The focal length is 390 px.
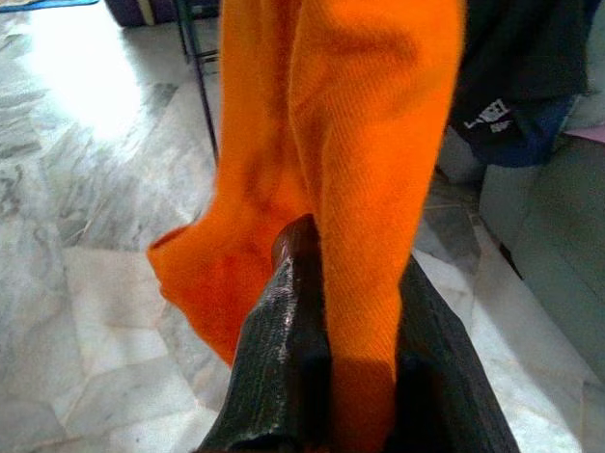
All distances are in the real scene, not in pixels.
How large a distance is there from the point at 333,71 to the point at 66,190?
1.36 metres

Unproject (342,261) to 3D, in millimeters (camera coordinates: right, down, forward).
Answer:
(6, 5, 58)

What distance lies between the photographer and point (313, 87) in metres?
0.06

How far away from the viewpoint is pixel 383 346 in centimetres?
5.6

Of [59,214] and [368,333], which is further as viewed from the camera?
[59,214]

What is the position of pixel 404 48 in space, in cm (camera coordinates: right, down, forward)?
(1.5, -2.7, 5.8)

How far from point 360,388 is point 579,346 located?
1013 millimetres

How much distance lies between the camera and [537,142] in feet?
2.22

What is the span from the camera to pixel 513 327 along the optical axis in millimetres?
913

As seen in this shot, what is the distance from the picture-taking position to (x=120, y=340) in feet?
2.93

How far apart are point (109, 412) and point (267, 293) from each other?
909 millimetres

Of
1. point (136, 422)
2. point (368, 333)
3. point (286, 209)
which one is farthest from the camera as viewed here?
point (136, 422)

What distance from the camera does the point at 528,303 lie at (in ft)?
3.12

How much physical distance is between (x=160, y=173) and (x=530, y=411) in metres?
1.16

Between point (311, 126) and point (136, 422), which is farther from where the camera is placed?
point (136, 422)

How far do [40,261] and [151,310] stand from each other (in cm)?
35.7

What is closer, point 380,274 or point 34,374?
point 380,274

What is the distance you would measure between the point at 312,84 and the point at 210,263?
0.07 meters

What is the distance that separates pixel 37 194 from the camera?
119.2 cm

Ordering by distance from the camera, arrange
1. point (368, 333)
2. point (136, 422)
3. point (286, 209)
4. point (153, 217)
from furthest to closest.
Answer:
point (153, 217)
point (136, 422)
point (286, 209)
point (368, 333)

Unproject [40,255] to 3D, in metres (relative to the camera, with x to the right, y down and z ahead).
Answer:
(-0.701, 0.079, 1.041)

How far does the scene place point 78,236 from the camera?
1.08 m

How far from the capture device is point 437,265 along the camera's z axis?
3.338ft
